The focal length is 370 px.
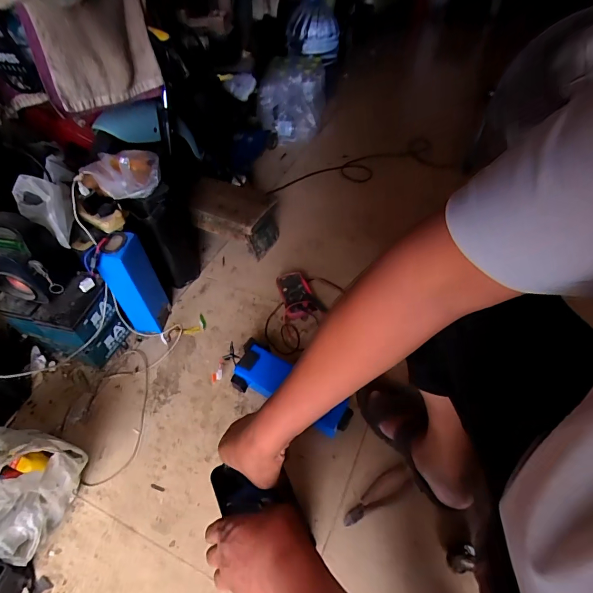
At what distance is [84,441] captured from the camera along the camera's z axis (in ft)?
2.666

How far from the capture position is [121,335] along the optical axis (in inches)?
37.99

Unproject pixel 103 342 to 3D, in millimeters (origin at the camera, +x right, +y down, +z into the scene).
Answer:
(-475, 113, 915)

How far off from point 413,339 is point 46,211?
32.59 inches

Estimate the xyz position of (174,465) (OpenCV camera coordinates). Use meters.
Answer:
(-0.252, 0.350, 0.773)

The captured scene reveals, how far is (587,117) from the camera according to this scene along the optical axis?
18.2cm

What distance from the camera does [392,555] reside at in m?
0.665

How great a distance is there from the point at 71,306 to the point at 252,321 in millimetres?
422

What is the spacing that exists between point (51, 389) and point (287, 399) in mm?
809

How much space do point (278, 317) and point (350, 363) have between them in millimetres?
699

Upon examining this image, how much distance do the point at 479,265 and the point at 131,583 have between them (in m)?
0.791

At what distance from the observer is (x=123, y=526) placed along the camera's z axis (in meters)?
0.713

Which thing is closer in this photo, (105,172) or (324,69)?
(105,172)

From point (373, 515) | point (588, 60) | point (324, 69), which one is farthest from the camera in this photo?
point (324, 69)

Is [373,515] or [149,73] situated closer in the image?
[373,515]

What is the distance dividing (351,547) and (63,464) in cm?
50.9

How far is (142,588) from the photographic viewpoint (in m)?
0.655

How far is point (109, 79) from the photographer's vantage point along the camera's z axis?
0.799 meters

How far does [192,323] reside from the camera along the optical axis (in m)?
1.013

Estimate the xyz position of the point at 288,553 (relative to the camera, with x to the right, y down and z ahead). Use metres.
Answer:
(-0.008, 0.235, 0.341)

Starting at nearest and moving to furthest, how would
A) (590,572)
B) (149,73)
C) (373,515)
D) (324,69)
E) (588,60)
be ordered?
(590,572) → (373,515) → (149,73) → (588,60) → (324,69)

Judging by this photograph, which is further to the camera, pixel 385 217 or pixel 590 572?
pixel 385 217

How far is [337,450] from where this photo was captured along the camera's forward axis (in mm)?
779
